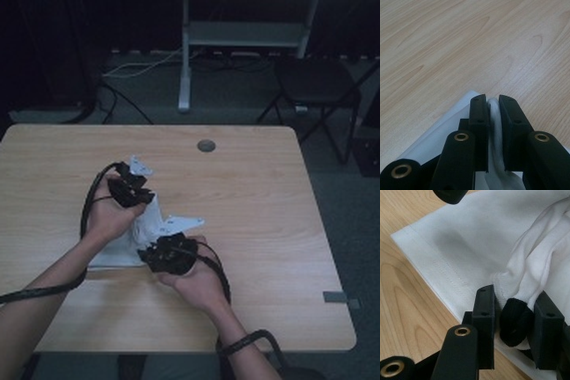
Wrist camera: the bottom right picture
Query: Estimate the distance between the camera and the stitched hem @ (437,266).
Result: ~177 millimetres
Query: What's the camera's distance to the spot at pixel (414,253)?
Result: ~192 millimetres
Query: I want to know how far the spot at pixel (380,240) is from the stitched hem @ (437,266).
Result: ~93 millimetres
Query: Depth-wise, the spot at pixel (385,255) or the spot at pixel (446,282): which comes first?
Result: the spot at pixel (446,282)
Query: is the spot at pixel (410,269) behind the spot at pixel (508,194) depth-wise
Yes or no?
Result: no
